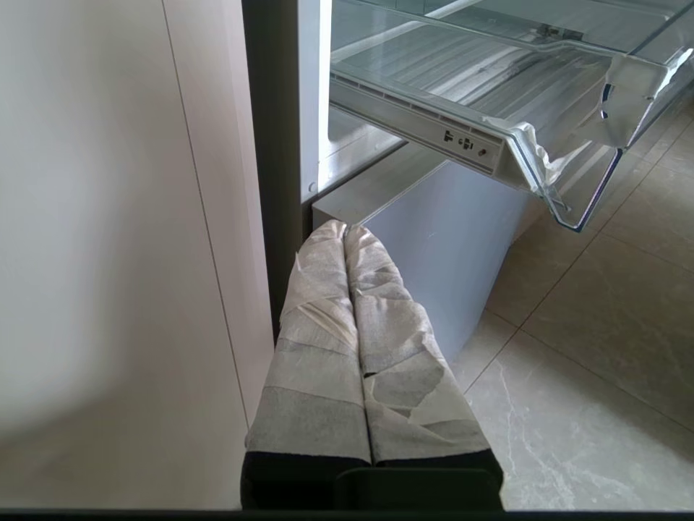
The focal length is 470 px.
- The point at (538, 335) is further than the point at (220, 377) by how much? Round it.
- ~0.8 m
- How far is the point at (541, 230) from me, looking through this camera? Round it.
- ~1.7 m
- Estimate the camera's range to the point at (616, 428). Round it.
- ~1.3 m
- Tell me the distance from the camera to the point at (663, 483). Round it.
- ~1.2 m
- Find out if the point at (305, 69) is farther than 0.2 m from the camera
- yep
